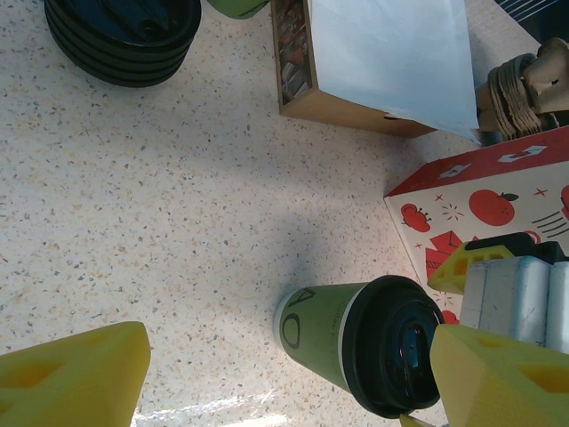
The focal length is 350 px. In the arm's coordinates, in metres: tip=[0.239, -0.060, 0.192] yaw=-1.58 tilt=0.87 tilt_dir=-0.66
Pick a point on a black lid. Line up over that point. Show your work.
Black lid: pixel (394, 318)
Where the gripper would land: (138, 300)
Error right in the image ≈ 0.121 m
Error up in the image ≈ -0.008 m
Image right, in the arm's axes = (cos(yaw), sin(yaw)) = (cos(-1.58), sin(-1.58)) = (-0.009, -1.000)
Image up, in the arm's axes = (-sin(yaw), cos(yaw)) = (1.000, -0.009)
Move = error right × image right + error up × image up = 0.121 × (-0.009, -1.000) + (-0.008) × (1.000, -0.009) = (-0.009, -0.121) m
New position = tip + move = (0.239, -0.060) + (-0.009, -0.121) = (0.230, -0.181) m
Length of the move = √((-0.009)² + (-0.121)²) = 0.121 m
Lined up before the move (within 0.02 m)? 0.121 ≥ 0.02, so no
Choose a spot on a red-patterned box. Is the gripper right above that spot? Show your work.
Red-patterned box: pixel (508, 187)
Where the gripper would land: (138, 300)
Error right in the image ≈ 0.270 m
Error up in the image ≈ 0.093 m
Image right, in the arm's axes = (cos(yaw), sin(yaw)) = (cos(-1.58), sin(-1.58)) = (-0.009, -1.000)
Image up, in the arm's axes = (-sin(yaw), cos(yaw)) = (1.000, -0.009)
Move = error right × image right + error up × image up = 0.270 × (-0.009, -1.000) + 0.093 × (1.000, -0.009) = (0.091, -0.271) m
New position = tip + move = (0.239, -0.060) + (0.091, -0.271) = (0.330, -0.331) m
Length of the move = √(0.091² + (-0.271)²) = 0.286 m
Lined up (within 0.02 m)? 0.286 ≥ 0.02, so no
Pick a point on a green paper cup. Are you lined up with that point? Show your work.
Green paper cup: pixel (362, 335)
Where the gripper would land: (138, 300)
Error right in the image ≈ 0.104 m
Error up in the image ≈ -0.018 m
Image right, in the arm's axes = (cos(yaw), sin(yaw)) = (cos(-1.58), sin(-1.58)) = (-0.009, -1.000)
Image up, in the arm's axes = (-sin(yaw), cos(yaw)) = (1.000, -0.009)
Move = error right × image right + error up × image up = 0.104 × (-0.009, -1.000) + (-0.018) × (1.000, -0.009) = (-0.019, -0.104) m
New position = tip + move = (0.239, -0.060) + (-0.019, -0.104) = (0.220, -0.164) m
Length of the move = √((-0.019)² + (-0.104)²) = 0.106 m
Lined up (within 0.02 m)? 0.106 ≥ 0.02, so no
